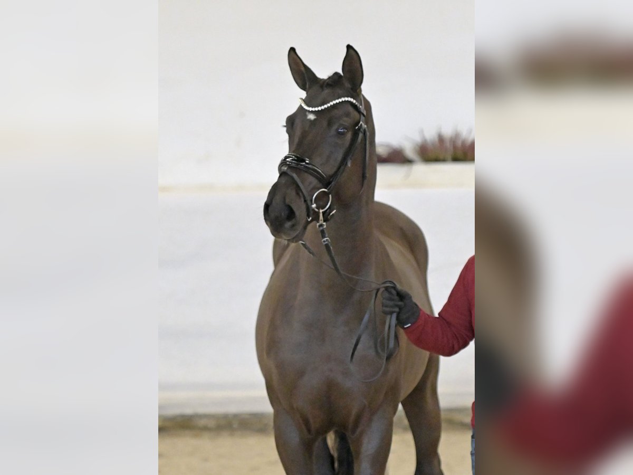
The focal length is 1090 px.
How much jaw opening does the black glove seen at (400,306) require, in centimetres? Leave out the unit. 11.9
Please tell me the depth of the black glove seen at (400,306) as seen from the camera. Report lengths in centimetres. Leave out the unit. 412.9
